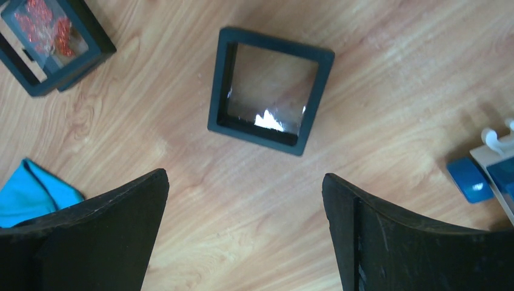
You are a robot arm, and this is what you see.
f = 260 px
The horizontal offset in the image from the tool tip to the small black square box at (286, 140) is 0.03 metres to the right.
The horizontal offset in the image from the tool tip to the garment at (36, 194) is 0.24 metres to the left.
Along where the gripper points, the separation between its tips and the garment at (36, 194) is 0.06 metres.
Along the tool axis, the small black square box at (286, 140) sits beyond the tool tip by 0.03 metres.
